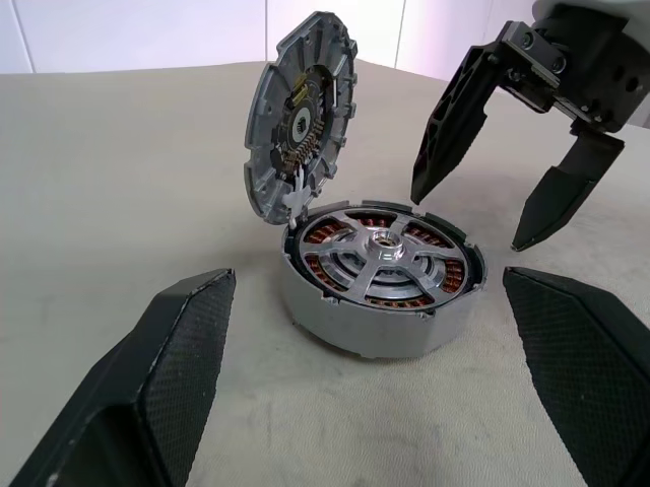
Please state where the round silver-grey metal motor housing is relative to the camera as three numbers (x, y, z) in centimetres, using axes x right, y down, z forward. [2.2, 1.3, 15.7]
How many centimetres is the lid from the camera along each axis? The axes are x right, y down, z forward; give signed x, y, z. [-0.8, -5.3, 15.1]
